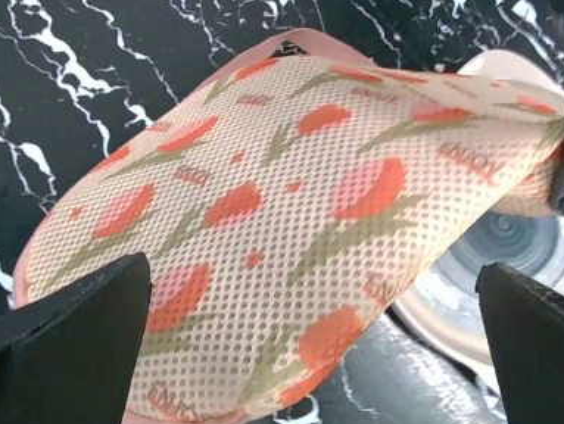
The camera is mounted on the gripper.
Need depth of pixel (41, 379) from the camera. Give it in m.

0.095 m.

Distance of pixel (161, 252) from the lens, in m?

0.207 m.

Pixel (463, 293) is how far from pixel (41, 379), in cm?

29.8 cm.

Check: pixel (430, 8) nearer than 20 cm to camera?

No.

